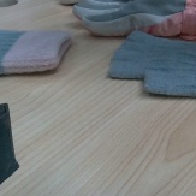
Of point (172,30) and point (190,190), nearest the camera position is point (190,190).
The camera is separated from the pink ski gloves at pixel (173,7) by 11.9 inches.
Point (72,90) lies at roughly 9.1 inches from the camera.
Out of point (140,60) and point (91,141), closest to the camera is point (91,141).
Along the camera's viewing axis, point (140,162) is 6.4 inches out.
